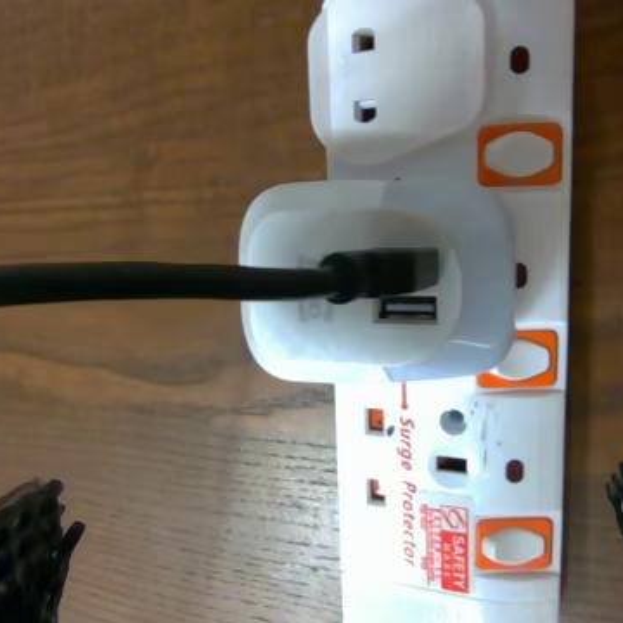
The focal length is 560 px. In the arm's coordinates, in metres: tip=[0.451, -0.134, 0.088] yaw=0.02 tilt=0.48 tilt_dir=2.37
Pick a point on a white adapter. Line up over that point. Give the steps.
White adapter: at (430, 334)
Where the gripper would land: (405, 407)
Offset right in the image ≈ 0.013 m
Offset up in the image ≈ 0.027 m
Image right, in the arm's axes = (cos(yaw), sin(yaw)) = (cos(0.02), sin(0.02)) = (1.000, 0.020)
Image up, in the arm's axes = (-sin(yaw), cos(yaw)) = (-0.020, 1.000)
Move = offset right * image right + offset up * image up = 0.013 * (1.000, 0.020) + 0.027 * (-0.020, 1.000) = (0.012, 0.027) m
New position = tip + move = (0.451, -0.134) + (0.012, 0.027) = (0.463, -0.107) m
Distance to move = sqrt(0.012^2 + 0.027^2) = 0.030 m
Lined up already (within 0.02 m)? 0.030 >= 0.02, so no
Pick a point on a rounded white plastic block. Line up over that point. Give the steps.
Rounded white plastic block: at (395, 49)
Where the gripper would land: (405, 407)
Offset right in the image ≈ -0.003 m
Offset up in the image ≈ 0.098 m
Image right, in the arm's axes = (cos(yaw), sin(yaw)) = (cos(0.02), sin(0.02)) = (1.000, 0.020)
Image up, in the arm's axes = (-sin(yaw), cos(yaw)) = (-0.020, 1.000)
Move = offset right * image right + offset up * image up = -0.003 * (1.000, 0.020) + 0.098 * (-0.020, 1.000) = (-0.005, 0.098) m
New position = tip + move = (0.451, -0.134) + (-0.005, 0.098) = (0.446, -0.036) m
Distance to move = sqrt((-0.005)^2 + 0.098^2) = 0.098 m
Lined up already (within 0.02 m)? 0.098 >= 0.02, so no
